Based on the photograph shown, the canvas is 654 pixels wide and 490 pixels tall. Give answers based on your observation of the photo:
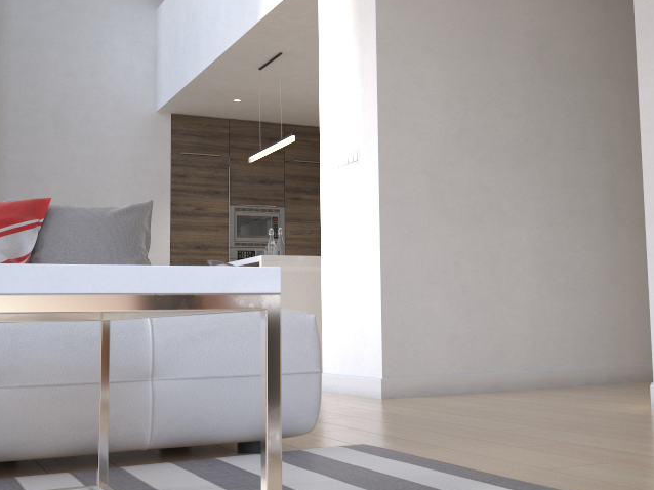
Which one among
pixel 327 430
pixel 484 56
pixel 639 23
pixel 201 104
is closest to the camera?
pixel 327 430

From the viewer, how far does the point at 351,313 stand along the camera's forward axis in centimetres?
491

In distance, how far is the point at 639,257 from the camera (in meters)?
5.31

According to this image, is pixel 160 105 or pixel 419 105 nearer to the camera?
pixel 419 105

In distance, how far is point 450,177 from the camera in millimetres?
4821

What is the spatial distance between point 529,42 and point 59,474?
12.2 ft

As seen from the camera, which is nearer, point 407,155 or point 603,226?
point 407,155

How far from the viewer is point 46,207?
3.23m

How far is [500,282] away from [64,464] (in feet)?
9.34

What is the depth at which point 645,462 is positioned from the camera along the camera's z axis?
2308 millimetres

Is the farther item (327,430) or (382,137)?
(382,137)

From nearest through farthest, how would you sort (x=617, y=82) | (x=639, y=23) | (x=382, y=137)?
(x=639, y=23) → (x=382, y=137) → (x=617, y=82)

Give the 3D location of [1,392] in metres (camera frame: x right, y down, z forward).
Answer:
(-0.81, 0.37, 2.37)

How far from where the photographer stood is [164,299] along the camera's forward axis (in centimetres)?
108

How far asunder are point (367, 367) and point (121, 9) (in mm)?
5726

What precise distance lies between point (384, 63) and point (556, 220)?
1.34 m

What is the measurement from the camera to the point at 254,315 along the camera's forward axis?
2.69 m

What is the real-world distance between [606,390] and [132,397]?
2.98 meters

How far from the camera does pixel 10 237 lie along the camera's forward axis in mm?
3070

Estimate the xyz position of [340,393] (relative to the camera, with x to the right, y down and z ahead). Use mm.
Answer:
(78, 803, 4974)

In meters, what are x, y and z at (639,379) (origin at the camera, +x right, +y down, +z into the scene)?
(1.83, 0.79, 5.22)

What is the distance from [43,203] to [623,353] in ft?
11.3

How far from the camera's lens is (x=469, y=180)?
192 inches
